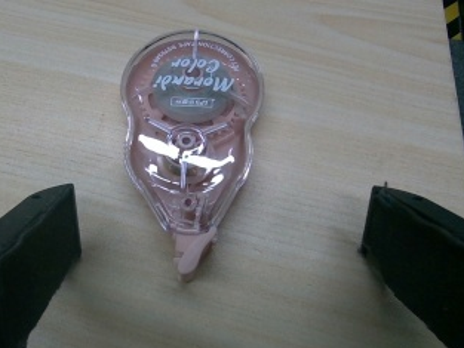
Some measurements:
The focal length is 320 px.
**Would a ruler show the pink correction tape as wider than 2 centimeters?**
Yes.

